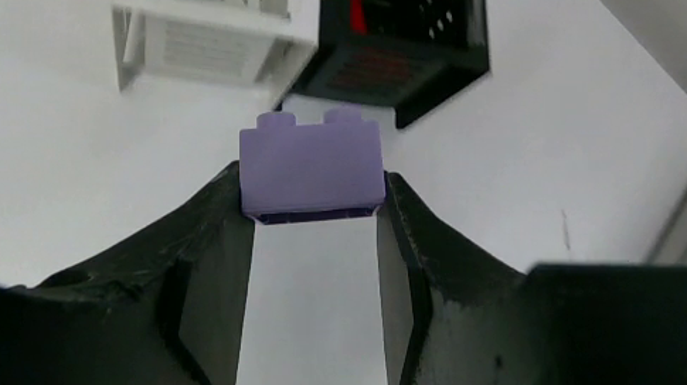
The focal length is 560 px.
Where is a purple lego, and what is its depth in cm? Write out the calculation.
Location: (315, 171)
Edge pixels: (239, 170), (382, 160)
Apparent size = √((382 − 239)² + (170 − 160)²) = 143 px
Real size ≈ 3.1 cm
Depth = focal length × real size ÷ apparent size = 560 × 3.1 ÷ 143 = 12.1 cm
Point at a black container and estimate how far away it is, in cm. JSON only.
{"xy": [402, 12], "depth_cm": 43.2}
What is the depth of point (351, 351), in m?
0.384
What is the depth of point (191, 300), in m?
0.083
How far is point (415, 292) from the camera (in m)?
0.074
